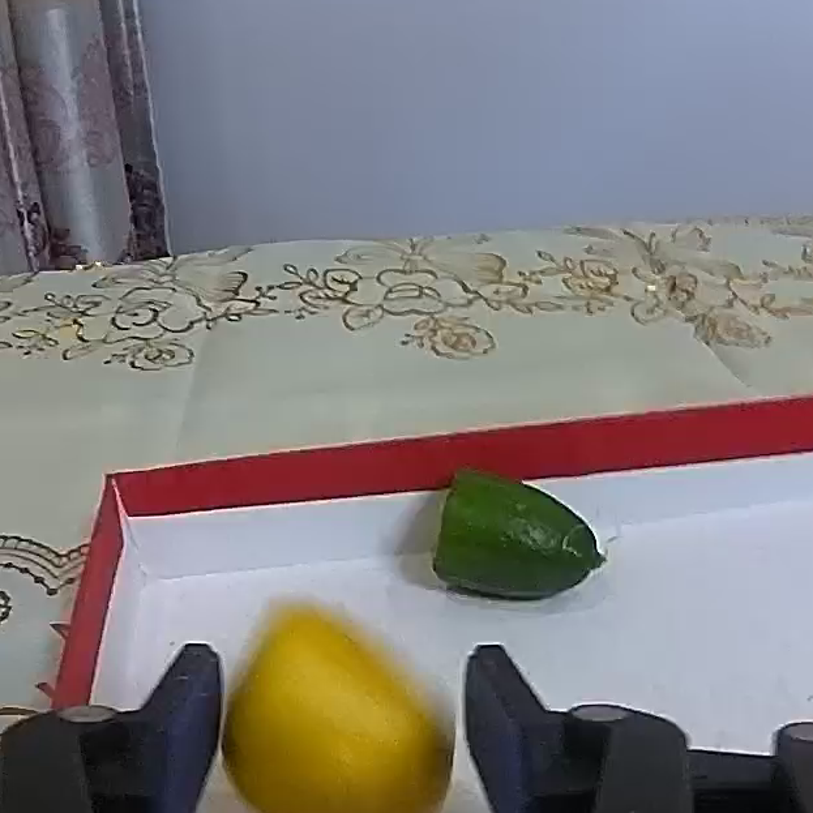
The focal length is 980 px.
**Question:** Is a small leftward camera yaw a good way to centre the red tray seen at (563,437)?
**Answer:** no

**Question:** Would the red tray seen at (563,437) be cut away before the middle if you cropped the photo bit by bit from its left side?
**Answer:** no

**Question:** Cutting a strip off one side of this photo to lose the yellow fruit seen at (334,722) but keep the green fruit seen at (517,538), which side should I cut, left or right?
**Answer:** left

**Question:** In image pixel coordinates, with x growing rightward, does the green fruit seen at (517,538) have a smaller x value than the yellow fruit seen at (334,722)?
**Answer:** no

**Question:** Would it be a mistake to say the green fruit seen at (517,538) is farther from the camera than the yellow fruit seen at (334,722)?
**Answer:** no

